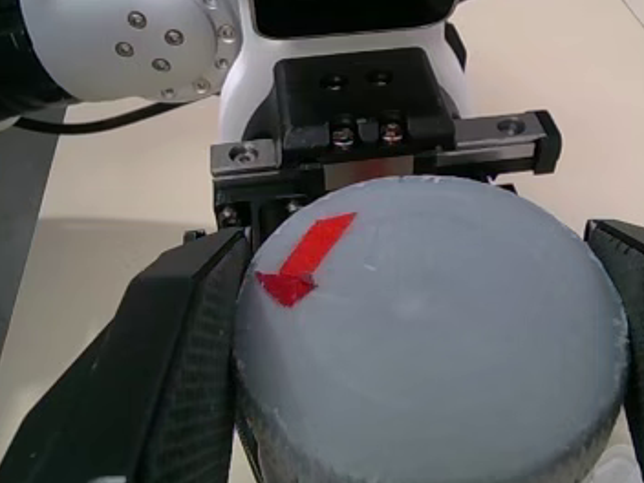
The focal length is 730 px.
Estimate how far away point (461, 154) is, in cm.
15.3
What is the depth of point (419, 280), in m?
0.089
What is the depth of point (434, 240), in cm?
9.4
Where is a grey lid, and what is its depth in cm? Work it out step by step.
Pixel: (438, 392)
Endpoints: (236, 355), (626, 355)
Size in pixels = 626 - 236 = 390 px
Actual size ≈ 4.5 cm
Depth = focal length * actual size / size in pixels = 730 * 4.5 / 390 = 8.4 cm
